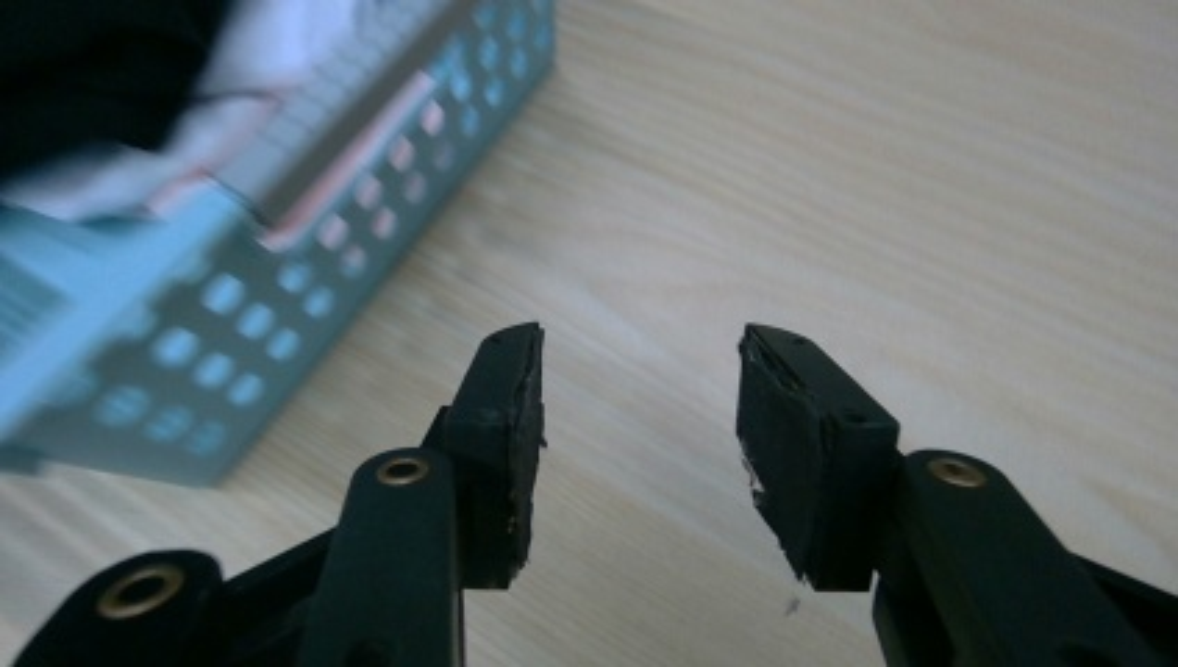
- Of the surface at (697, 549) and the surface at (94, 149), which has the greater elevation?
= surface at (94, 149)
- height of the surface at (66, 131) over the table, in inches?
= 1.2
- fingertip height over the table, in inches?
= 2.7
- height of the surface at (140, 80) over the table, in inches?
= 1.3
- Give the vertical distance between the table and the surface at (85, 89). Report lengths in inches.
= 1.4
